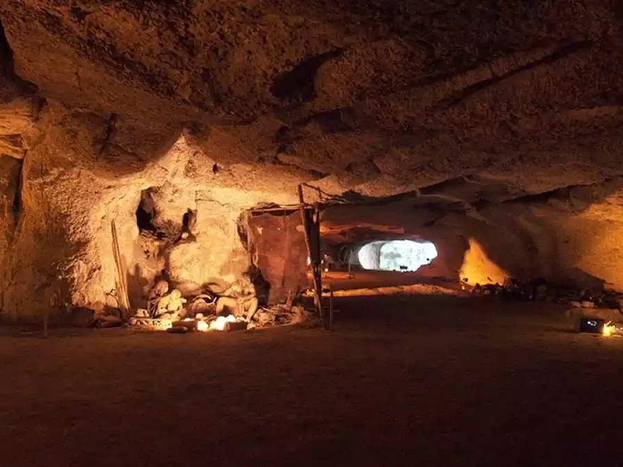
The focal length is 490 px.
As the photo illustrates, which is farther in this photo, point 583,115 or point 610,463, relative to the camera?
point 583,115

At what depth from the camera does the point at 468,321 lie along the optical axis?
8.84 m

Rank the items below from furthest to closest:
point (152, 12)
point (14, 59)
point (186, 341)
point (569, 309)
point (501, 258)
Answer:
point (501, 258)
point (569, 309)
point (186, 341)
point (14, 59)
point (152, 12)

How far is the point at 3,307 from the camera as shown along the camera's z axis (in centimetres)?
757

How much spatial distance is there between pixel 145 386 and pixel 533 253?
11262mm

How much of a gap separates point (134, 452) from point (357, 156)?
16.8 feet

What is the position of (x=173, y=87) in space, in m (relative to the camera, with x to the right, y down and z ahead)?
(-1.49, -1.58, 5.34)

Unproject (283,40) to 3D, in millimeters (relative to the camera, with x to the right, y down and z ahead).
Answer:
(-255, -1770, 4527)

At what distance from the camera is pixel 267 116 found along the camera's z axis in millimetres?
5945

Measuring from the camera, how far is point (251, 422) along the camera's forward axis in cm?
345

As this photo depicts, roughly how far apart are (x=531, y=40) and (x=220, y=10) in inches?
105

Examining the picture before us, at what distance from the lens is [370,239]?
23.1m

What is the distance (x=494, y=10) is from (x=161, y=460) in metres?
3.99

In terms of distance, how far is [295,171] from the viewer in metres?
7.86

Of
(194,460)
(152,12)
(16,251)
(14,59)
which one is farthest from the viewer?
(16,251)

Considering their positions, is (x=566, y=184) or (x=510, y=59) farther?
(x=566, y=184)

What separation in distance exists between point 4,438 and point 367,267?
2756cm

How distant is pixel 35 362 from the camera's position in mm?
5082

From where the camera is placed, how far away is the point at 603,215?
936 cm

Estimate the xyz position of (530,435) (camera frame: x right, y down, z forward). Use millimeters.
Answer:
(1455, 1342, 3282)

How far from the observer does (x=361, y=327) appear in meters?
7.98

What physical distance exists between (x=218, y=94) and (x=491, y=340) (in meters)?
4.87

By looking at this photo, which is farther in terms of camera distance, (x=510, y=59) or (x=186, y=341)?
(x=186, y=341)
